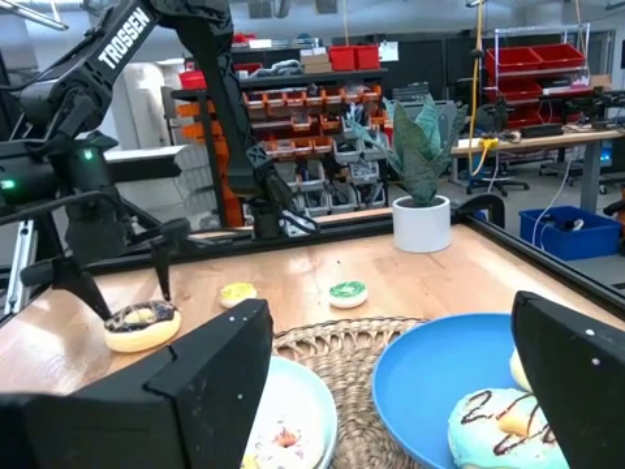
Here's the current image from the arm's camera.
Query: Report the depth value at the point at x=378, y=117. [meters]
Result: Around 2.148 m.
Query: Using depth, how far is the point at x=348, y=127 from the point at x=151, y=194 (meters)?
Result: Around 1.506 m.
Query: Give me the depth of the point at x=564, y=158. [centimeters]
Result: Around 345.9 cm.
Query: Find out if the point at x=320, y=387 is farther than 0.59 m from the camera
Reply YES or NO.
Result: NO.
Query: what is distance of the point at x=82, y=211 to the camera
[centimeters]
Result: Around 46.5 cm.
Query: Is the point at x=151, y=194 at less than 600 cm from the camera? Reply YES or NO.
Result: YES.
